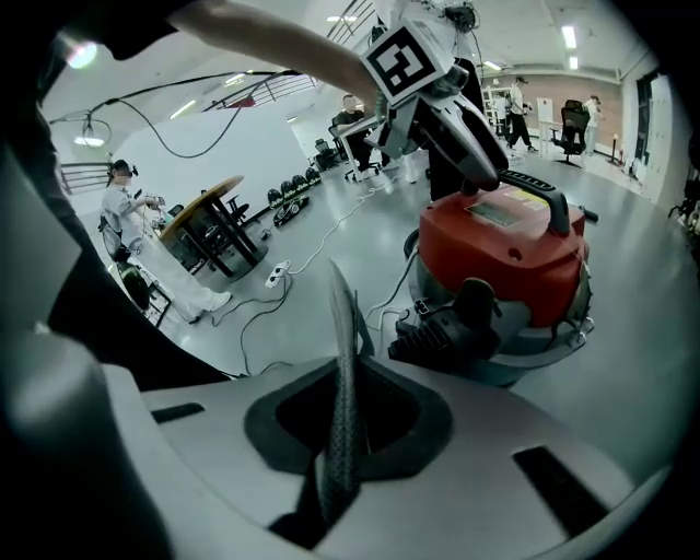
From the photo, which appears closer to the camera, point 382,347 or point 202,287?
point 382,347

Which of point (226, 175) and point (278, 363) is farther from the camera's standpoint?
point (226, 175)

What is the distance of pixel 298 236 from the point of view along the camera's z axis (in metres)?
1.618

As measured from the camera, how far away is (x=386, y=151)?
202mm

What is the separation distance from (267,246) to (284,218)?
0.599m

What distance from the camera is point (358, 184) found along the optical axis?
7.495ft

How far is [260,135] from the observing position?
2.805 meters

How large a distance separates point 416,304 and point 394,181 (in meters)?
2.056

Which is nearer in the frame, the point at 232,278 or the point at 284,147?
the point at 232,278

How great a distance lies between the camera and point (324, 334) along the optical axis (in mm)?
690

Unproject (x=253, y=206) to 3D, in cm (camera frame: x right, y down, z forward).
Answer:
(-238.0, -168.4, 350.8)

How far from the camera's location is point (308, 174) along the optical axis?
3686 mm

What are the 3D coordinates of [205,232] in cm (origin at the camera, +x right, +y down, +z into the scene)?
(-247.3, -72.9, 221.7)

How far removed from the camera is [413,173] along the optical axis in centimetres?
149.6

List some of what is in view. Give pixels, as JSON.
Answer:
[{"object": "dust bag", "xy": [341, 328]}]

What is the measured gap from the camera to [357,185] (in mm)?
2259

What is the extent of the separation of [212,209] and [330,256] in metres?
1.174

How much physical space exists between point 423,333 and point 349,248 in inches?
38.35
